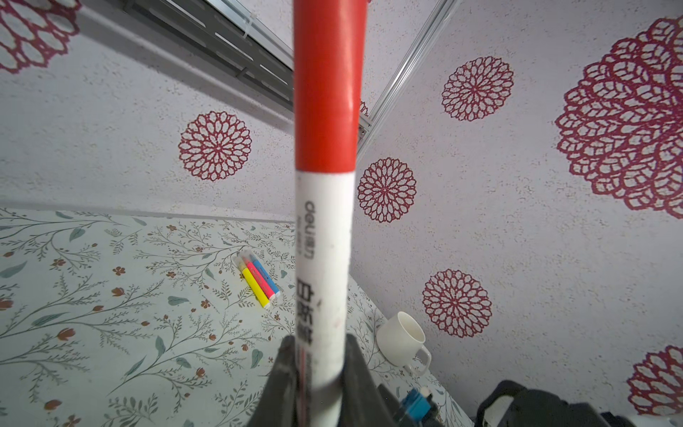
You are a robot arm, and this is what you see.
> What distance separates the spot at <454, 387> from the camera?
65.9 cm
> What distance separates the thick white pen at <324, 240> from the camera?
6.2 cm
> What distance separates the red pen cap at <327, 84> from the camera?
5.2 cm
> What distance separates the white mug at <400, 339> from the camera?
56.4 cm
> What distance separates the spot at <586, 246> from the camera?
52.1 cm
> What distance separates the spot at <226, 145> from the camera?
58.1 cm
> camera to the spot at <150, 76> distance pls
42.0 cm
